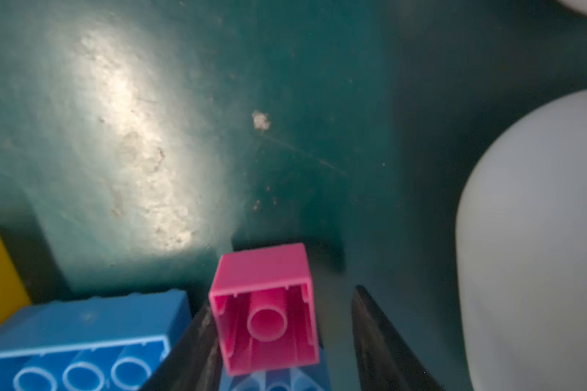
If this picture were rotated 180 degrees, would the pink lego @ (265, 312) end up to the left or right of the blue lego @ (76, 342)?
Answer:
left
Filling the blank in 'the pink lego @ (265, 312) is to the ___ of the blue lego @ (76, 342)', which word makes it false, left or right?
Answer:
left
